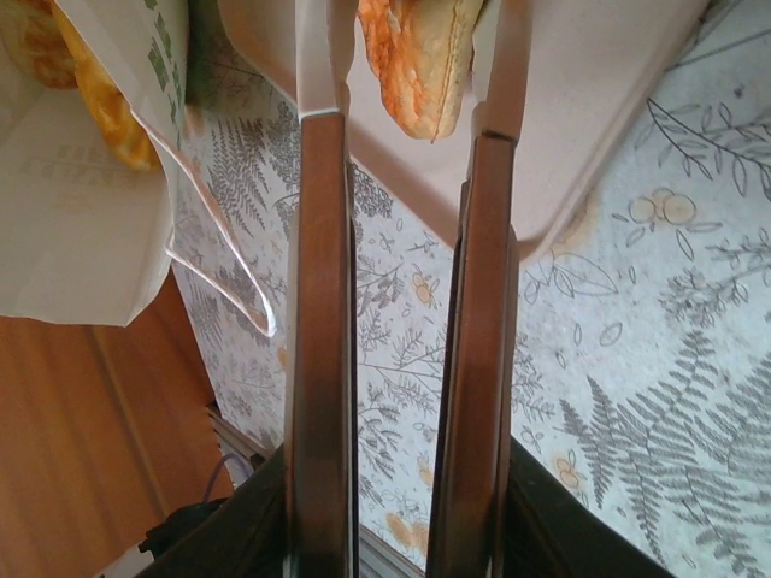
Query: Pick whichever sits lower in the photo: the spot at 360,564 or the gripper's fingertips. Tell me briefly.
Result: In the photo, the spot at 360,564 appears lower than the gripper's fingertips.
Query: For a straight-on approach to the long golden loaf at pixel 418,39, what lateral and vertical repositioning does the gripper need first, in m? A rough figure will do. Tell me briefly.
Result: Correction is 0.01 m to the right and 0.08 m up.
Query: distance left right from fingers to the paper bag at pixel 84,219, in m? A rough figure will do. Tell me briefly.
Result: 0.21 m to the left, approximately.
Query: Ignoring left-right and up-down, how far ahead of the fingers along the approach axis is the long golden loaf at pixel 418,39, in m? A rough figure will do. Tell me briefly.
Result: Something like 0.07 m.
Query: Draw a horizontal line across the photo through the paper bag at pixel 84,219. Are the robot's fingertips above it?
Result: No.
